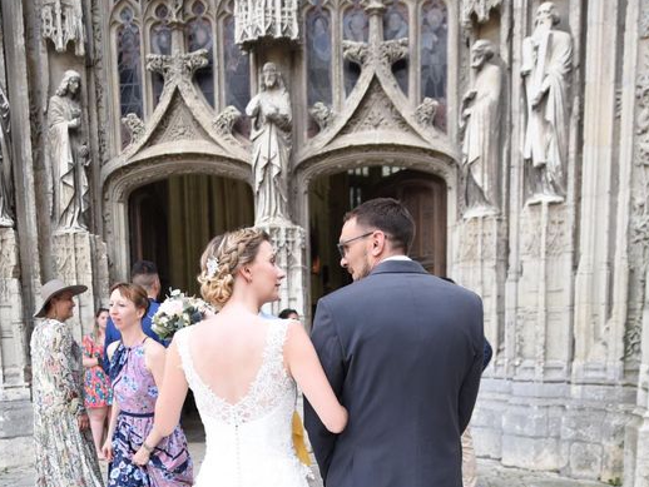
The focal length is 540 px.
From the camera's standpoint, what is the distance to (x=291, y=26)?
6.74 meters

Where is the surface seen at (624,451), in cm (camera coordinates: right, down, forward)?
(279, 193, 521)

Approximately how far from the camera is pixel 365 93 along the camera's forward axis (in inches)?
282

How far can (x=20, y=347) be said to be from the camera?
654cm

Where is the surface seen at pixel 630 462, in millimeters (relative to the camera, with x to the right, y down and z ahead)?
(2718, 1945, 4975)

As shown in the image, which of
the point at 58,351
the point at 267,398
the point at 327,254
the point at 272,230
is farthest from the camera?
the point at 327,254

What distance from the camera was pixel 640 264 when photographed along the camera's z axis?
219 inches

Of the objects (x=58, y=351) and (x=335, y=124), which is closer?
(x=58, y=351)

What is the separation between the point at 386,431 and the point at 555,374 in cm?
464

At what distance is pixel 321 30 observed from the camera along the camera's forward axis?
735 centimetres

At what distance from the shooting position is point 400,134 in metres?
7.14

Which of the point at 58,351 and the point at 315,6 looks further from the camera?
the point at 315,6

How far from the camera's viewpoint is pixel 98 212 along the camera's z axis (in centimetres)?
746

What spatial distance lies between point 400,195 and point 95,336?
448cm

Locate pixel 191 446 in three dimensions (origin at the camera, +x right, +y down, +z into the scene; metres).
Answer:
(-1.67, 2.53, 6.74)

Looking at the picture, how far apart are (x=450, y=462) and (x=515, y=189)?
478 centimetres

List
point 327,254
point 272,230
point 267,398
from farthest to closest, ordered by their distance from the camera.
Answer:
point 327,254, point 272,230, point 267,398

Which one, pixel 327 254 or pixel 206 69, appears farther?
pixel 327 254

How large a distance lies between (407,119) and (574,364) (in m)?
3.52

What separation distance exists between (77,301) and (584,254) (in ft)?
20.1

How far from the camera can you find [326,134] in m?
7.23

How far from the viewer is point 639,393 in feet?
16.5

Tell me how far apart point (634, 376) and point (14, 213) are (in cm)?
732
